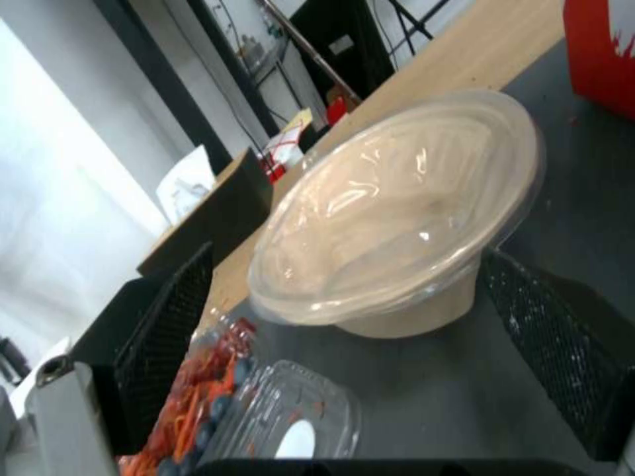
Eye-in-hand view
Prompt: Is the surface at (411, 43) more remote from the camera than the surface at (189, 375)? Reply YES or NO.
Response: YES

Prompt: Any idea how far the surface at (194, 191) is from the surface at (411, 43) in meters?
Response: 2.089 m

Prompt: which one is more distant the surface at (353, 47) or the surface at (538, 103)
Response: the surface at (353, 47)

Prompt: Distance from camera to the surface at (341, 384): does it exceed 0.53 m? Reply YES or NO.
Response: NO

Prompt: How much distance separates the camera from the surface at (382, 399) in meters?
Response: 0.204 m

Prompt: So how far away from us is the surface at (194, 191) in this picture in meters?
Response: 0.534 m

